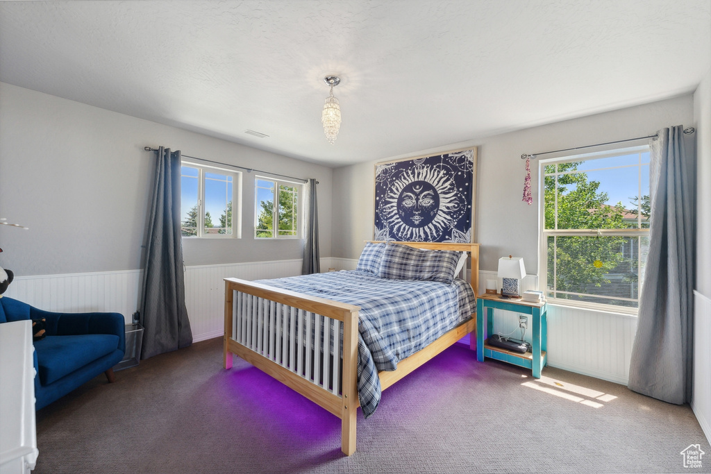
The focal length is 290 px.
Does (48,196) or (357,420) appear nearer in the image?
(357,420)

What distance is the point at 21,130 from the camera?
7.60 ft

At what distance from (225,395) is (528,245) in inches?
120

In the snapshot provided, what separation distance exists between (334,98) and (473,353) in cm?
280

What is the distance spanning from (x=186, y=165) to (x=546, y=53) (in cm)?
346

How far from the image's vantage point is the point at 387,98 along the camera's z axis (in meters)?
2.41

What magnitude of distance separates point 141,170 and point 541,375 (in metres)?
4.24

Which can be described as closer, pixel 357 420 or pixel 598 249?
pixel 357 420

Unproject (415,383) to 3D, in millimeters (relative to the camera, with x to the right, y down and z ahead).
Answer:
(506, 1235, 2482)

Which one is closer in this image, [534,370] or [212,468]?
[212,468]

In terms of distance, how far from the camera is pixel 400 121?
2.87 meters

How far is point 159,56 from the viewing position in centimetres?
188

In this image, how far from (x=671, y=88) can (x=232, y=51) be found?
10.2ft

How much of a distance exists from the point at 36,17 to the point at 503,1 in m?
2.41

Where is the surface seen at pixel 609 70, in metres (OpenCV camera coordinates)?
(1.69, -1.11, 1.95)

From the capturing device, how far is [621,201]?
2602 millimetres

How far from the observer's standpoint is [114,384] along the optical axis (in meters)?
2.36

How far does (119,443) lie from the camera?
1.70 metres

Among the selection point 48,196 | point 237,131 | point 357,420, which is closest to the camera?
point 357,420

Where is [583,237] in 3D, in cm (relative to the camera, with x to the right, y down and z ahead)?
(214, 0, 276)

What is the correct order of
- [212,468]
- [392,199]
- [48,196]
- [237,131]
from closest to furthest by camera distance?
[212,468] < [48,196] < [237,131] < [392,199]

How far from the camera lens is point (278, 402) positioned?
7.03 ft

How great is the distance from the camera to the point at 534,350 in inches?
103
